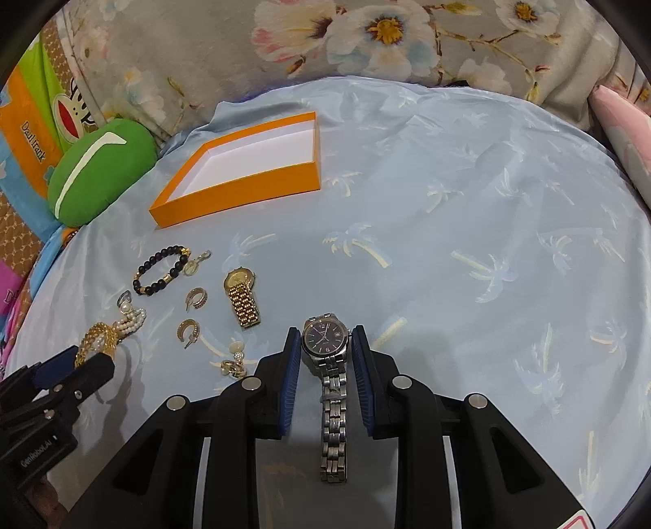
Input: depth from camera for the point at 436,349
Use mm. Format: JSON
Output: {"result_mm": 120}
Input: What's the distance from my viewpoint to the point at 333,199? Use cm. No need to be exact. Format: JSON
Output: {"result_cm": 22}
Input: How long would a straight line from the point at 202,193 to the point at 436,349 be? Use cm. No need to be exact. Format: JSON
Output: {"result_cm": 25}
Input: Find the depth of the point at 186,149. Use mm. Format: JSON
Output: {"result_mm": 433}
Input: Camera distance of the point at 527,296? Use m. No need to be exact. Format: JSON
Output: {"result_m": 0.12}
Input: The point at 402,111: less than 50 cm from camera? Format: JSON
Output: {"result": true}
